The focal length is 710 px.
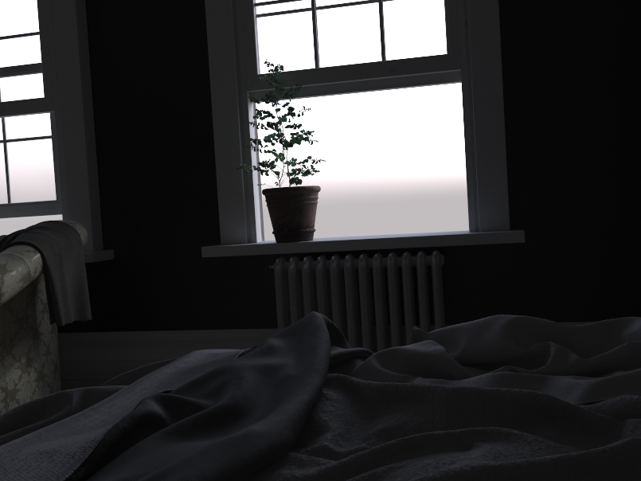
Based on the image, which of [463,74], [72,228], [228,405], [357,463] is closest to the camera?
[357,463]

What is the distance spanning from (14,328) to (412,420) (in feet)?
9.55

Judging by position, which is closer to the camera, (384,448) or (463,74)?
(384,448)

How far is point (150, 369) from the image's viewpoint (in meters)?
2.01

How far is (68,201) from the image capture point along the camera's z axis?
4875 millimetres

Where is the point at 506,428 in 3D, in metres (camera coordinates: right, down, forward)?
(0.34, 0.34, 1.28)

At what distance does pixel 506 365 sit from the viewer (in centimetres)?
172

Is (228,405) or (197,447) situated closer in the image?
(197,447)

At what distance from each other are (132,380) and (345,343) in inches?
24.5

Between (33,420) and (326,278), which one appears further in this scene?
(326,278)

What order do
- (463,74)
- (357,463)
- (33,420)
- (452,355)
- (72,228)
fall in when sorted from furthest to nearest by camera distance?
(463,74), (72,228), (452,355), (33,420), (357,463)

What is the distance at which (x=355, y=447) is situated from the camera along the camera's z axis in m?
1.28

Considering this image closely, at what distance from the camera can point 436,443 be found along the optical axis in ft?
3.90

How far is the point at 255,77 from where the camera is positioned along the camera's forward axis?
15.0 feet

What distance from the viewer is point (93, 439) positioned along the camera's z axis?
1232mm

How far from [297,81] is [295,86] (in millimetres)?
34

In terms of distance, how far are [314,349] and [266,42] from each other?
3271 millimetres

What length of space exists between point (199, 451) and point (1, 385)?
2.88 m

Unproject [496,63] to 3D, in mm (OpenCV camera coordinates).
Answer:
(1047, -1054, 4202)

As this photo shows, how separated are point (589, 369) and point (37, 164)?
4447mm

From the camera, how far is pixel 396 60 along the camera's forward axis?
14.3 ft

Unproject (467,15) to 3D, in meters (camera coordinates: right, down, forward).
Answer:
(0.89, -1.36, 4.27)

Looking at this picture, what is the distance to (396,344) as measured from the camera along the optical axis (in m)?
4.18
